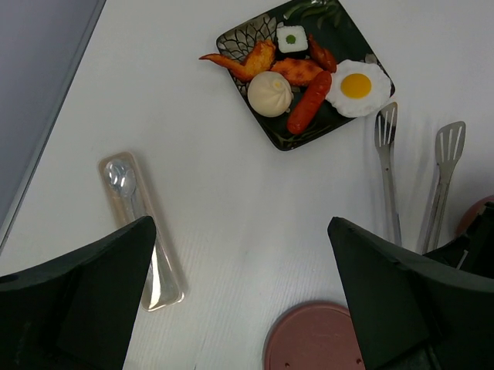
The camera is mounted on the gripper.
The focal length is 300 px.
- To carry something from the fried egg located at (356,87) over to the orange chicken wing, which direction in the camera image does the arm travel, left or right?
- left
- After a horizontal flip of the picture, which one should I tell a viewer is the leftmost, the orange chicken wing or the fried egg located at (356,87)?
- the fried egg
